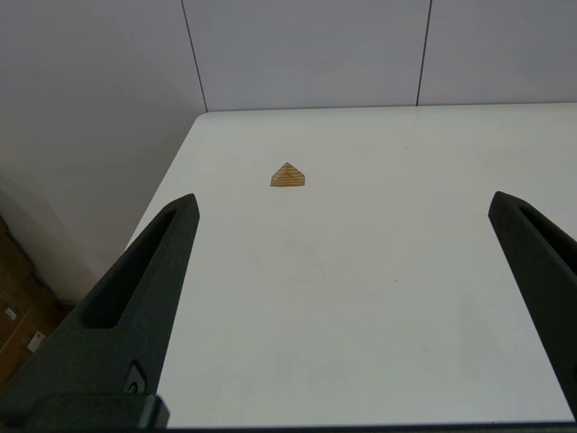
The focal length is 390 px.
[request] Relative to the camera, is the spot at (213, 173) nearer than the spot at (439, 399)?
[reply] No
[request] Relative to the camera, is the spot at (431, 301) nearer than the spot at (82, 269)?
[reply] Yes
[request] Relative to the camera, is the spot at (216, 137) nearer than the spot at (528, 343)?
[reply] No
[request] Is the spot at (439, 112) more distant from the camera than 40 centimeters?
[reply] Yes
